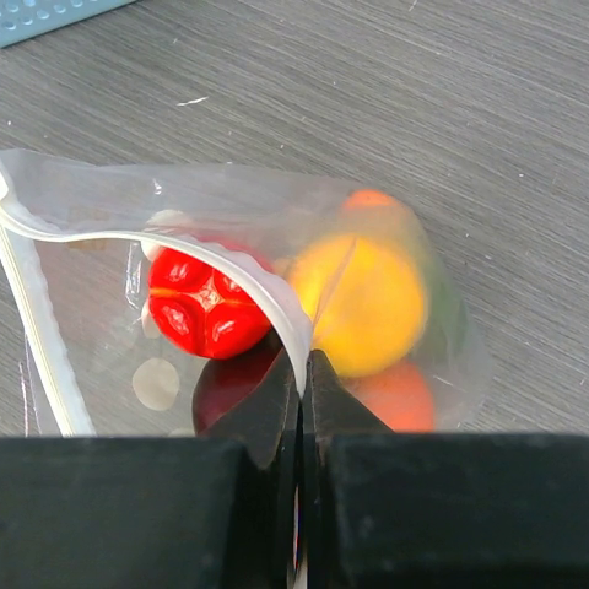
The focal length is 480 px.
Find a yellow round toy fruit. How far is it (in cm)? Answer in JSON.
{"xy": [360, 288], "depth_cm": 22.8}
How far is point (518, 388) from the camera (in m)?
0.326
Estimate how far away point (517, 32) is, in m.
0.352
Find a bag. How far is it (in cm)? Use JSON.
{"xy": [125, 313], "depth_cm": 36.5}
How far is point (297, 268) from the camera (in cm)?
23.3
